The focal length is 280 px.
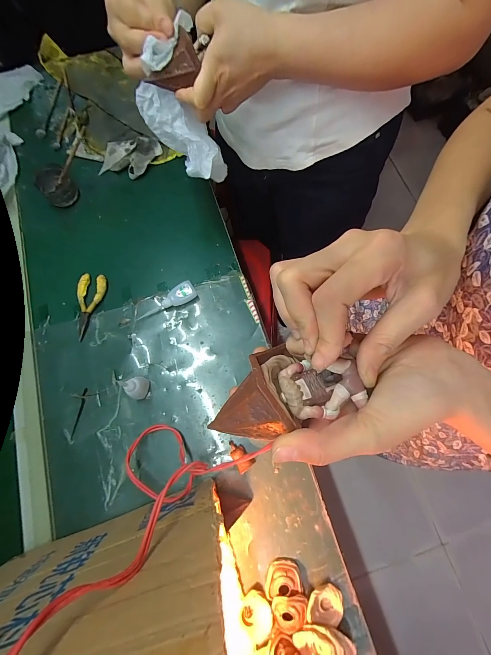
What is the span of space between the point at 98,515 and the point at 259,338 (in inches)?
14.59

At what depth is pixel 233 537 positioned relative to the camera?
42.2 cm

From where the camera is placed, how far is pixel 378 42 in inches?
12.25

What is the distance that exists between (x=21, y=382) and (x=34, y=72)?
71.9 centimetres

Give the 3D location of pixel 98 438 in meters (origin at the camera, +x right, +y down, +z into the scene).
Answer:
(-0.239, 0.180, 0.459)

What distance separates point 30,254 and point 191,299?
321 mm

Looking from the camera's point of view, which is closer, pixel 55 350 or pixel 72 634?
pixel 72 634

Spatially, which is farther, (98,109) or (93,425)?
(98,109)

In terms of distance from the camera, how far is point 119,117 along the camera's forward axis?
25.43 inches

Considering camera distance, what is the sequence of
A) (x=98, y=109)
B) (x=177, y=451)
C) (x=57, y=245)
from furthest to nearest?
(x=98, y=109), (x=57, y=245), (x=177, y=451)

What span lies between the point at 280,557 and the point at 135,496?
0.771 ft

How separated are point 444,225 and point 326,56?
270mm

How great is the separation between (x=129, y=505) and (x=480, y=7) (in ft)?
2.416

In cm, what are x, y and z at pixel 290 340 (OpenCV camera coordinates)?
(3.2, 0.9, 20.1)

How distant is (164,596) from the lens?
21.4cm

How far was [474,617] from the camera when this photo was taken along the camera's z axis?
0.963m

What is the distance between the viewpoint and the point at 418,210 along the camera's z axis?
23.5 centimetres

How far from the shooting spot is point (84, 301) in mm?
518

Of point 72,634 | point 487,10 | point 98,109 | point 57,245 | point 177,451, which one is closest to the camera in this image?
point 72,634

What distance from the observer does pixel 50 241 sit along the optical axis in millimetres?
550

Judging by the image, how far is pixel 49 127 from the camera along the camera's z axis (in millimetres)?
629

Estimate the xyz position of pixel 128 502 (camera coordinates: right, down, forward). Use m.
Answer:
(-0.178, 0.268, 0.433)
